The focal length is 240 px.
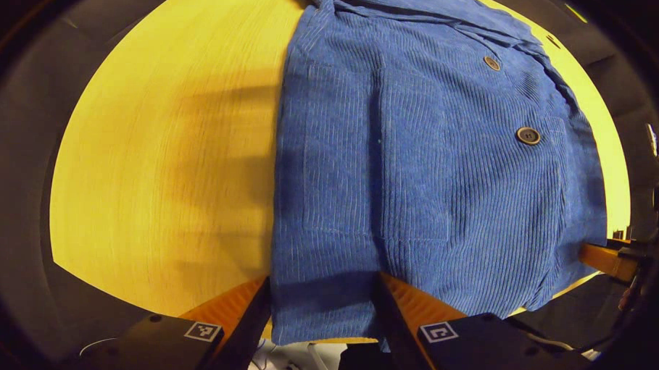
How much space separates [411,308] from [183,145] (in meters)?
0.198

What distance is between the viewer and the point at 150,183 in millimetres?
151

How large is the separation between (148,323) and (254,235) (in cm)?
9.4

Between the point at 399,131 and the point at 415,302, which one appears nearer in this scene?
the point at 415,302

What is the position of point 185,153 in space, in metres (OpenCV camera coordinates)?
(-0.111, -0.030, 0.154)

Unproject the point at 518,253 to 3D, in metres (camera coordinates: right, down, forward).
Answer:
(0.142, 0.054, 0.123)

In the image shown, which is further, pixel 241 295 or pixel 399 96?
pixel 399 96

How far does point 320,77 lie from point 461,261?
0.179m

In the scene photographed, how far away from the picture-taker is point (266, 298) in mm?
118

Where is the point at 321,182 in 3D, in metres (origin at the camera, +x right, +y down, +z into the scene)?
(-0.005, -0.002, 0.137)

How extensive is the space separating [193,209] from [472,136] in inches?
8.48

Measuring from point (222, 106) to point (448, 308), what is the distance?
0.697 ft

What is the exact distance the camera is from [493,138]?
0.144 m

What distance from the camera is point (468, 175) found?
140 millimetres

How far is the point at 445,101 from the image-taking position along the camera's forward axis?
0.158m

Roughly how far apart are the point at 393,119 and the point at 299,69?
8.5 centimetres

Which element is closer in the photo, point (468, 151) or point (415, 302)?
point (415, 302)

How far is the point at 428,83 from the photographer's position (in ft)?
0.518

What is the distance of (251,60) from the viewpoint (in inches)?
6.68

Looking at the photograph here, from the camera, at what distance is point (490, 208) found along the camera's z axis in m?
0.133

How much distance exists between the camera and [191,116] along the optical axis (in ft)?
0.525
